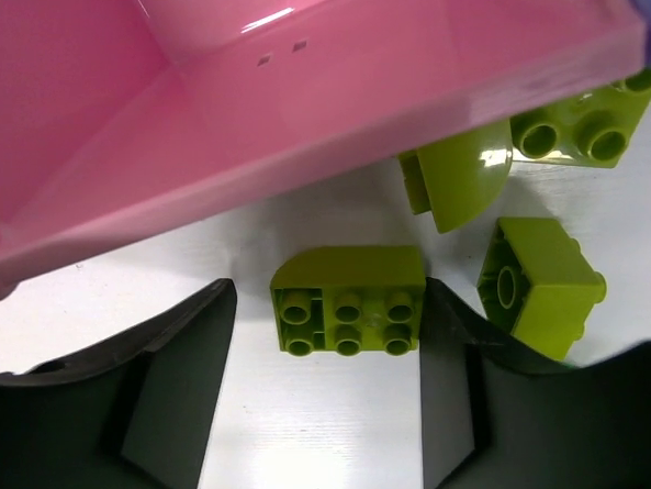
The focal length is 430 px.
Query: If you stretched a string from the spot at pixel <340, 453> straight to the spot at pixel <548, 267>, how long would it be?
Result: That's roughly 164 millimetres.
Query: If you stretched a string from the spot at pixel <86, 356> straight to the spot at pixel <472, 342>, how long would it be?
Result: That's roughly 75 millimetres.
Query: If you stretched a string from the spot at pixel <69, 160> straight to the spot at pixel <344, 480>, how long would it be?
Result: That's roughly 242 millimetres.
